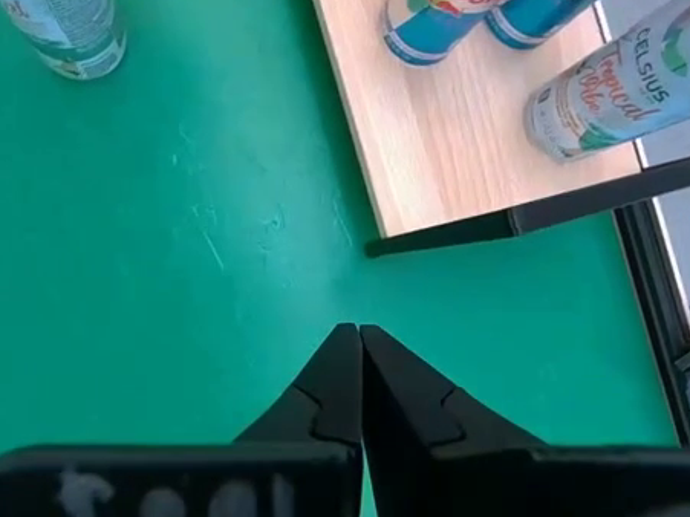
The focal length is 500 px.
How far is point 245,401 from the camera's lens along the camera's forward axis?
12.88 inches

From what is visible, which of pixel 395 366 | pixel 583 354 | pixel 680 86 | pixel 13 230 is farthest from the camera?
pixel 583 354

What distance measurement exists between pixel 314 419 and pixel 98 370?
0.29m

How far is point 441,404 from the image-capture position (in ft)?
0.23

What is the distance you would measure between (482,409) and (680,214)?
1.64 metres

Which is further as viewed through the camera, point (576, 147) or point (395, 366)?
point (576, 147)

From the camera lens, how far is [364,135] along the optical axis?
0.32 m

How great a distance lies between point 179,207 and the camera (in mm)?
328

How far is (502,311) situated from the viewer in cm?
38.3

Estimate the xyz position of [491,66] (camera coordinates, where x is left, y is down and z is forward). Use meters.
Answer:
(-0.100, -0.132, 0.348)

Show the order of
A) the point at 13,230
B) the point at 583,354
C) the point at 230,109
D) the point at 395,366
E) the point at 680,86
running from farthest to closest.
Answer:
the point at 583,354 > the point at 230,109 > the point at 13,230 > the point at 680,86 > the point at 395,366

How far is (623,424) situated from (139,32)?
1.516 ft

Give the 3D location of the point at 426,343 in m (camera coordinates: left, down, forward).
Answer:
(-0.058, 0.061, 0.365)

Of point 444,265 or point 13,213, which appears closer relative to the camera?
point 13,213

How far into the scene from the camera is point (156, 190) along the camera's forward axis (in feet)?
1.06

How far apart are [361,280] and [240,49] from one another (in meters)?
0.18

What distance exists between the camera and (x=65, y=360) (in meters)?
0.30

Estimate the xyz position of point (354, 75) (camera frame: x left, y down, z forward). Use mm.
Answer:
(-5, -117, 321)

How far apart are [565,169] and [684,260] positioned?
1.31m

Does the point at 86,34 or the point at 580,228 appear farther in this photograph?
the point at 580,228

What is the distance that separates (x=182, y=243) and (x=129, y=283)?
0.04 metres

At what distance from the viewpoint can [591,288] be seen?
0.41 m

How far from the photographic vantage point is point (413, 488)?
6.7cm
